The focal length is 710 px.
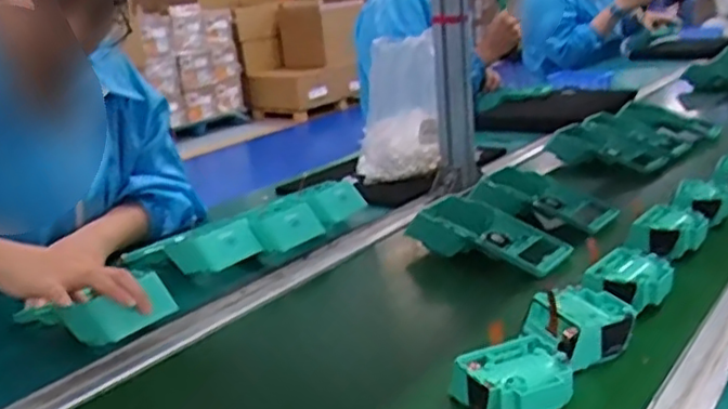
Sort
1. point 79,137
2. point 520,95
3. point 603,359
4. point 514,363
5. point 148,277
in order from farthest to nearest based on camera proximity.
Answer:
point 520,95 → point 79,137 → point 148,277 → point 603,359 → point 514,363

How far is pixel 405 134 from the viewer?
115.5 cm

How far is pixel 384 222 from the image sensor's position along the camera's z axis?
967 mm

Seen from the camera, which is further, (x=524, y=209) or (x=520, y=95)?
(x=520, y=95)

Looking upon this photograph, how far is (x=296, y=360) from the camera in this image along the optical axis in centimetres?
79.2

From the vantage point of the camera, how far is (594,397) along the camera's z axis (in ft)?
1.89

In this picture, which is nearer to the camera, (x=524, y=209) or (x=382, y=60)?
(x=524, y=209)

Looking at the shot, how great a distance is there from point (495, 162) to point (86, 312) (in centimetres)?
79.8

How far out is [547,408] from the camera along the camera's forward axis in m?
0.50

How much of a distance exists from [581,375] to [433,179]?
1.908 feet

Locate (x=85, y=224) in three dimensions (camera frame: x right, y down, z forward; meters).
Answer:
(-0.357, 0.026, 0.903)

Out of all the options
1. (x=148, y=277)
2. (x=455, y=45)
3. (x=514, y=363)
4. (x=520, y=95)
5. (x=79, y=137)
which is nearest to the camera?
(x=514, y=363)

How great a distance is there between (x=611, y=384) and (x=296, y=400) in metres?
0.34

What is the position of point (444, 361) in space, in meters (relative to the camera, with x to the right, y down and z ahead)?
(0.091, 0.178, 0.798)

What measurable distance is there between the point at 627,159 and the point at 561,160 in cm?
11.9

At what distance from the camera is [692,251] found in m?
0.78

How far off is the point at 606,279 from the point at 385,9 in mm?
1238

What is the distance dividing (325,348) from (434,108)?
1.559 ft

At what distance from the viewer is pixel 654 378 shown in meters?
0.59

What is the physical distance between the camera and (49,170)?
0.87 m

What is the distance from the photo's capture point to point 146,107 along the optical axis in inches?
40.49

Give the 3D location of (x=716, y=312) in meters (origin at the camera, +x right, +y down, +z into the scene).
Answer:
(0.321, 0.098, 0.642)

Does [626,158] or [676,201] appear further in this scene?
[626,158]
